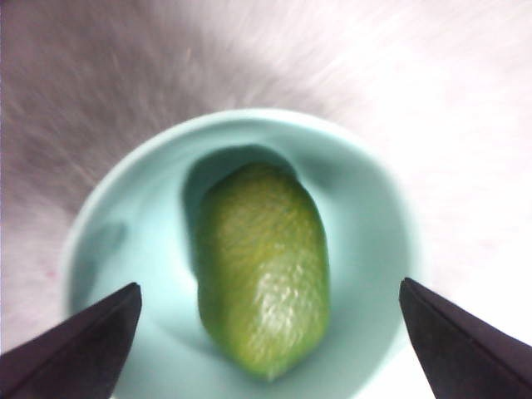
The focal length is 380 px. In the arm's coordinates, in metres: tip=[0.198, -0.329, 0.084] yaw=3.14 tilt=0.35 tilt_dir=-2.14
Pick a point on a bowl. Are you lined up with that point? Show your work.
Bowl: at (366, 216)
Spot straight below the gripper: (268, 279)
Gap right in the picture ≈ 0.051 m
Gap up in the picture ≈ 0.018 m
Picture right, in the arm's axes = (cos(yaw), sin(yaw)) = (cos(3.14), sin(3.14)) = (-1.000, 0.002)
Picture up, in the arm's axes = (-sin(yaw), cos(yaw)) = (-0.002, -1.000)
Move = gap right × picture right + gap up × picture up = 0.051 × (-1.000, 0.002) + 0.018 × (-0.002, -1.000) = (-0.051, -0.018) m
New position = tip + move = (0.198, -0.329) + (-0.051, -0.018) = (0.147, -0.347) m
Length of the move = √((-0.051)² + (-0.018)²) = 0.054 m
Lined up (within 0.02 m)? 0.054 ≥ 0.02, so no
